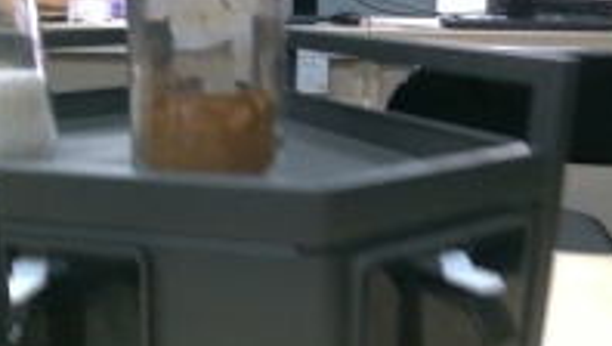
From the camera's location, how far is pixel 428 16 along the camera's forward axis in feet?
6.388

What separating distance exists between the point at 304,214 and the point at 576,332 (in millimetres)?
238

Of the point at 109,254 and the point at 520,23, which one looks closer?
the point at 109,254

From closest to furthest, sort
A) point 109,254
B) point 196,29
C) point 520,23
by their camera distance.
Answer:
point 109,254, point 196,29, point 520,23

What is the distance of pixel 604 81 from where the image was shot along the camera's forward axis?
872 mm

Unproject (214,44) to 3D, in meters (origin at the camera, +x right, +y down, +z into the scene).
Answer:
(-0.032, -0.045, 0.234)

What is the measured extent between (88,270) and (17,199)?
3.2cm

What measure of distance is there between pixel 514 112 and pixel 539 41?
0.757m

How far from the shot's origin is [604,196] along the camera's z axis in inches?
58.42

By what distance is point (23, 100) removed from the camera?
0.904 ft

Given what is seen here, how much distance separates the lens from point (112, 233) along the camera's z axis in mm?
199

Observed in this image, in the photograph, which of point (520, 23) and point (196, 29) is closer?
point (196, 29)

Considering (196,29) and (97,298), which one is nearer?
(97,298)

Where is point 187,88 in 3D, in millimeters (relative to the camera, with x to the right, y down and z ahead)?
(-42, -30, 236)

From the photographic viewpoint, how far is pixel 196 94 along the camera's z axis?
0.776 feet

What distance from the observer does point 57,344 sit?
0.210 metres

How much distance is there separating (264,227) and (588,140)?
2.657 feet

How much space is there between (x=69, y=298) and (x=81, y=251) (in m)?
0.016

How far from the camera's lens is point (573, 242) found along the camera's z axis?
3.976ft

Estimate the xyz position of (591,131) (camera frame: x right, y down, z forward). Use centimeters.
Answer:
(37.1, -5.5, 89.5)

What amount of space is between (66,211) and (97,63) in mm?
1621

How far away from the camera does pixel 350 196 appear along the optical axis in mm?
186

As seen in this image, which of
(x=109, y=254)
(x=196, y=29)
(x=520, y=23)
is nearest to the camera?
(x=109, y=254)
